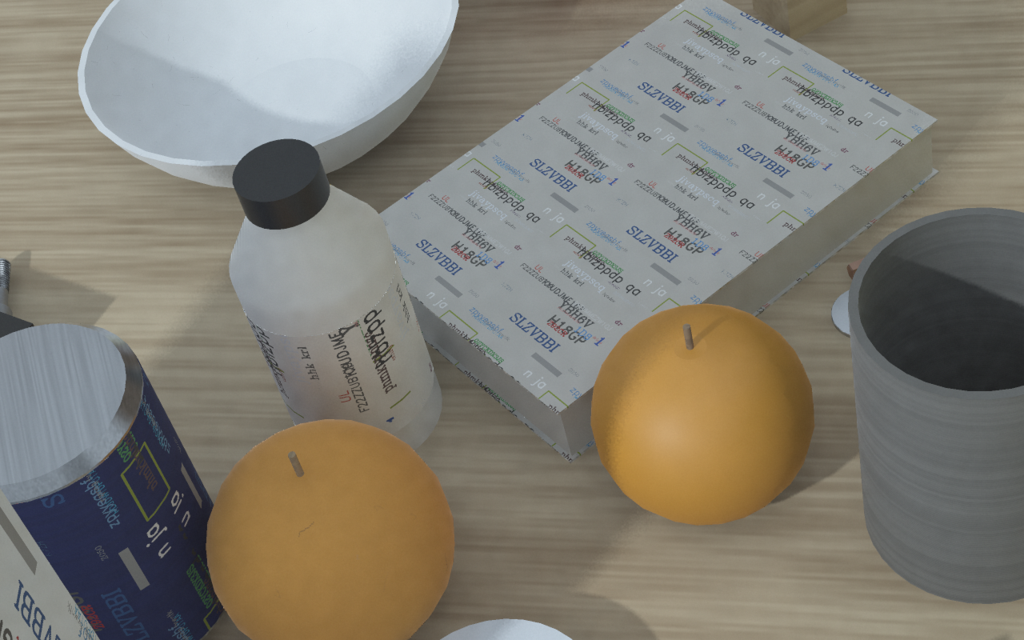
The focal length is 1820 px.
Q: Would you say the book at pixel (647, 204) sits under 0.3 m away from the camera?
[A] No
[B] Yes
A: A
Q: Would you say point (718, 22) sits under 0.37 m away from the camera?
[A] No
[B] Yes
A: A
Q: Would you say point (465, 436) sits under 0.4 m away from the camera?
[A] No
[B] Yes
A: A
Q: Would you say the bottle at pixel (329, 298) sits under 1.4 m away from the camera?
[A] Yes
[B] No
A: A
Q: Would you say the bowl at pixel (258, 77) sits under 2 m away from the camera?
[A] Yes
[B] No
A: A
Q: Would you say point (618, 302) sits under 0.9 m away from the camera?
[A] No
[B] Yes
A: B
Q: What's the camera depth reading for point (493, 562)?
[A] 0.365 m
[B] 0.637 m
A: B
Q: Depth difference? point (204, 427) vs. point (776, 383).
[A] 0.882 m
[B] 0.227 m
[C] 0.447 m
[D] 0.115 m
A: D
